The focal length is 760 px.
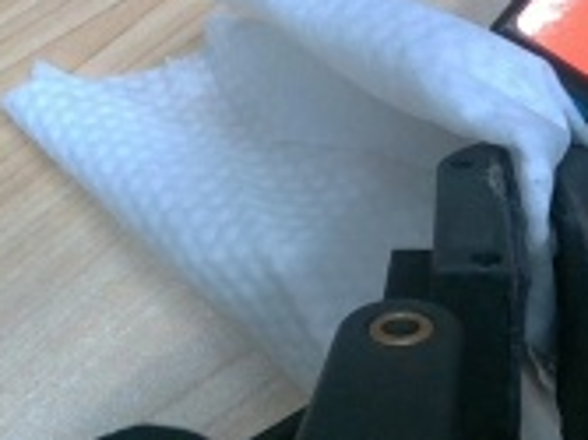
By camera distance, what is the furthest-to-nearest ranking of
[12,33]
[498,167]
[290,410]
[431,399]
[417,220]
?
[12,33] > [290,410] > [417,220] > [498,167] > [431,399]

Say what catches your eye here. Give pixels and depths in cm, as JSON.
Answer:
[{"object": "wipe", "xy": [290, 139], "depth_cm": 11.8}]

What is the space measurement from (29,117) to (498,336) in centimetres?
11.2

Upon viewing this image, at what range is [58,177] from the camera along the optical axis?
0.15 metres

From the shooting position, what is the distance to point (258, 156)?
11.9 centimetres

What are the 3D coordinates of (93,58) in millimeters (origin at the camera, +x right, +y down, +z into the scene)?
(-39, -32, 161)

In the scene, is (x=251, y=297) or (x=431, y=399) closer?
(x=431, y=399)

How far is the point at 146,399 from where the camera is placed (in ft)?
0.45

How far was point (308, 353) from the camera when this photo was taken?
115 millimetres

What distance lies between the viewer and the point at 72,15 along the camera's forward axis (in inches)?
6.47

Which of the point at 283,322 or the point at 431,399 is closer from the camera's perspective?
the point at 431,399

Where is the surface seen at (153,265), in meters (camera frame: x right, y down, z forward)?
(-0.024, 0.008, 0.145)

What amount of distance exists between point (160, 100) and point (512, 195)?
8.1 cm

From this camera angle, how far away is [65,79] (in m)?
0.16

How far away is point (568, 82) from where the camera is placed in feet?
0.32

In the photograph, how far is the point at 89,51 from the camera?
16.1 centimetres

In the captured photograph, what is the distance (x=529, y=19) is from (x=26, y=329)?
0.329ft

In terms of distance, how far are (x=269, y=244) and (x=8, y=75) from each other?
0.258ft
